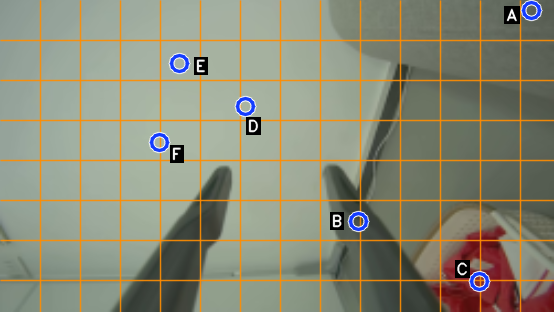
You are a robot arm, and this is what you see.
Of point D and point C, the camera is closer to point C.
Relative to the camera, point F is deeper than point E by 8 cm.
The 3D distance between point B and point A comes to 14 cm.
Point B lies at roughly 8 cm from the camera.
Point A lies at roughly 11 cm from the camera.
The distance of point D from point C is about 56 cm.
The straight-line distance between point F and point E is 21 cm.
